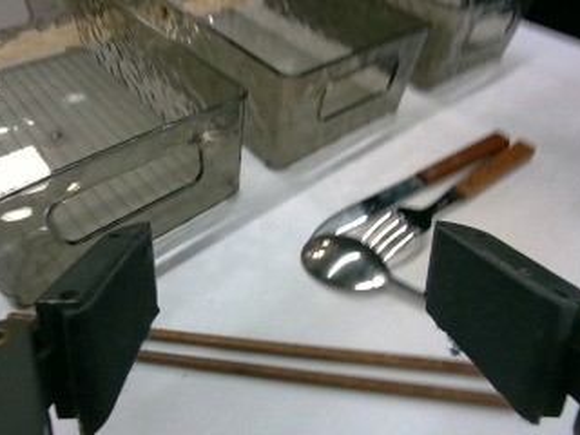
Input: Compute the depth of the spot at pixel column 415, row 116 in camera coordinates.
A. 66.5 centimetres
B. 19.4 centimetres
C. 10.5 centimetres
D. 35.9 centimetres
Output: D. 35.9 centimetres
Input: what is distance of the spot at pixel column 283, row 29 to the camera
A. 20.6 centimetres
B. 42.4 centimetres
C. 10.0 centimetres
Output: B. 42.4 centimetres
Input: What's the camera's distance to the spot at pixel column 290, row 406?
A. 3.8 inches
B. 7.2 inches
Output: B. 7.2 inches
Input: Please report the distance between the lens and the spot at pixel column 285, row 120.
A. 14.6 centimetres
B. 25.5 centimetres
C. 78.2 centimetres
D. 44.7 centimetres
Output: B. 25.5 centimetres
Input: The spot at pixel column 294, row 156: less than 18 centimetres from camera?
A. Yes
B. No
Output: B. No
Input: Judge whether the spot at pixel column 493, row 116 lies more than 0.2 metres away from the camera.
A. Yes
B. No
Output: A. Yes
